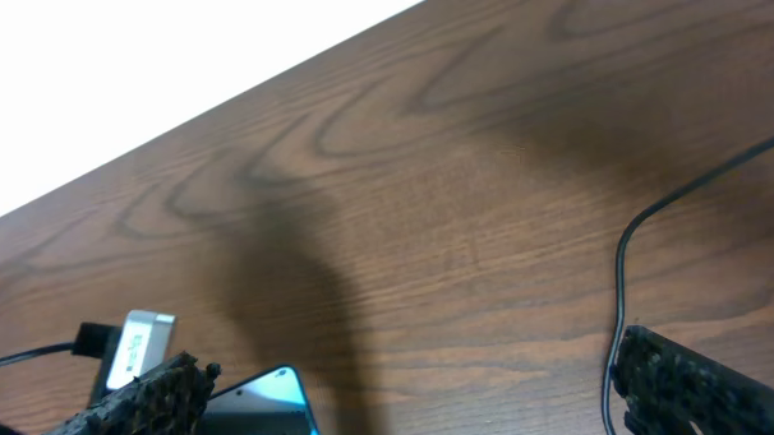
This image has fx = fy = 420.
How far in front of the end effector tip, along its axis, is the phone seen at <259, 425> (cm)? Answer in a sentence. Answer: The fingertips would draw level with the phone seen at <259, 425> after a forward move of 10.7 centimetres.
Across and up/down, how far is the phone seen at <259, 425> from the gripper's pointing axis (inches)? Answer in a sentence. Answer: The in-plane displacement from the gripper axis to the phone seen at <259, 425> amounts to 3.3 inches to the left and 5.7 inches down.
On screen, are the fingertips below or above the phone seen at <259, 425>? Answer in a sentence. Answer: In the photo, the fingertips are above the phone seen at <259, 425>.
